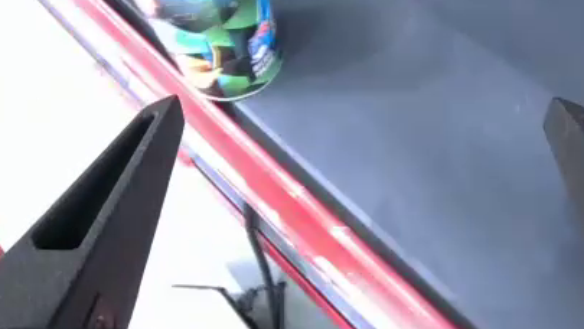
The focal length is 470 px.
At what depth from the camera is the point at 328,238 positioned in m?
0.254

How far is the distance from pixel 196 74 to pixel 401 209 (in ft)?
0.421

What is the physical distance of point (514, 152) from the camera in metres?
0.244

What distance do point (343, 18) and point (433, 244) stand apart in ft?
0.493

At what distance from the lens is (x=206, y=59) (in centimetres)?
23.7

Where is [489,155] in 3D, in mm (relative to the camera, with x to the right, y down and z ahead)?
(105, -5, 245)

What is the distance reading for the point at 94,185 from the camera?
96mm

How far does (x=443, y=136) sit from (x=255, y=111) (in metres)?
0.106

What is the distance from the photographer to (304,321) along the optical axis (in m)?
1.105

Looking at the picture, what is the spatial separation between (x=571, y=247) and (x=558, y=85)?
0.302ft

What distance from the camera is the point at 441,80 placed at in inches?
10.47

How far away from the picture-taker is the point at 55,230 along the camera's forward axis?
0.088m

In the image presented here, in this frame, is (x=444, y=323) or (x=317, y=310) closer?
(x=444, y=323)

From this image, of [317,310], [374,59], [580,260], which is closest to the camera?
[580,260]

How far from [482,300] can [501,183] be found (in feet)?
0.196

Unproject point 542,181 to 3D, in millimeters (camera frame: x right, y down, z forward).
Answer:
(129, 9, 236)

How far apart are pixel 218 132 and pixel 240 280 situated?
3.054 ft

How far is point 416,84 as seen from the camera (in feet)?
0.875

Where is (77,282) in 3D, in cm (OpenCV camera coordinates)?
(-3.3, 1.8, 7.7)

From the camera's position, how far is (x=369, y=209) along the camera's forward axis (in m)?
0.242

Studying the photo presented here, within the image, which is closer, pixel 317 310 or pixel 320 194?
pixel 320 194

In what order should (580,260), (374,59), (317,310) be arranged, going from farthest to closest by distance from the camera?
(317,310), (374,59), (580,260)

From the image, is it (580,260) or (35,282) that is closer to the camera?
(35,282)
